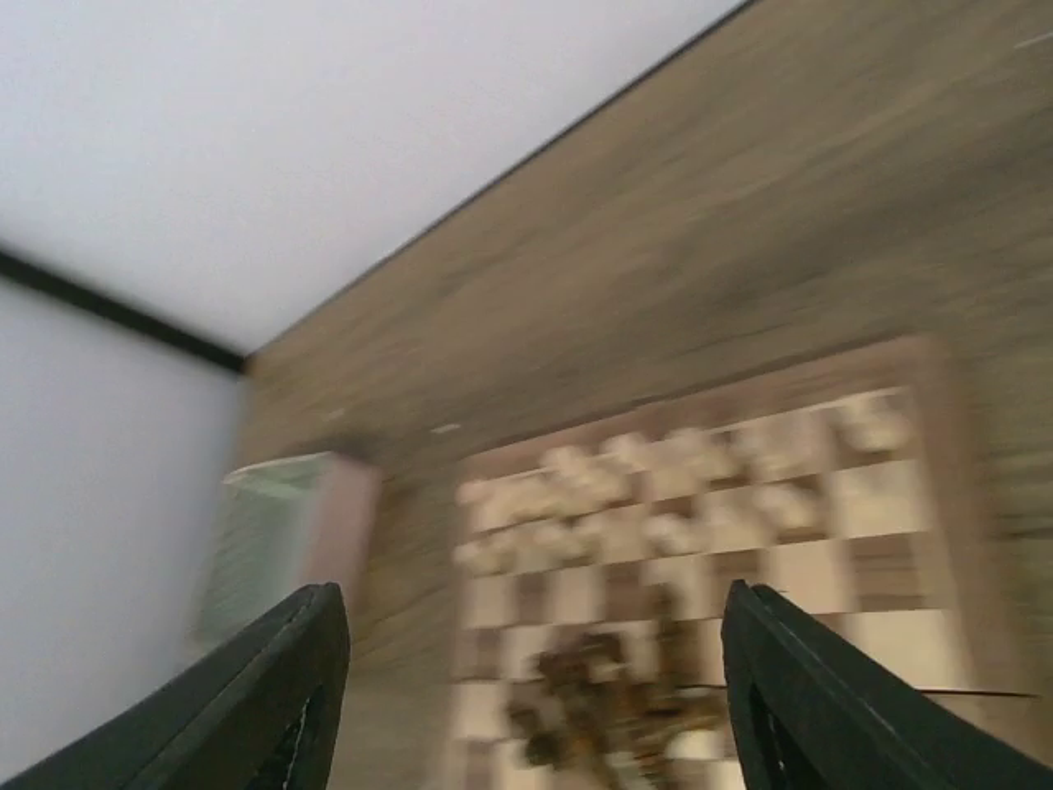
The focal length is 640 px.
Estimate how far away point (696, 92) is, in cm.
46.9
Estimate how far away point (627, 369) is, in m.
0.414
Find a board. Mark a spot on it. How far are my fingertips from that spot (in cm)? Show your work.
Where the fingertips would meet: at (534, 626), depth: about 9.5 cm
Board: at (890, 560), depth: about 25.2 cm
Ahead = object depth - fingertip depth = 25.2 - 9.5 = 15.7 cm
Right of the fingertips: about 14.4 cm
Down from the fingertips: about 3.1 cm
Distance = sqrt(ahead^2 + right^2 + down^2) = sqrt(15.7^2 + 14.4^2 + 3.1^2) = 21.5 cm
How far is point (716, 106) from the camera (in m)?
0.451
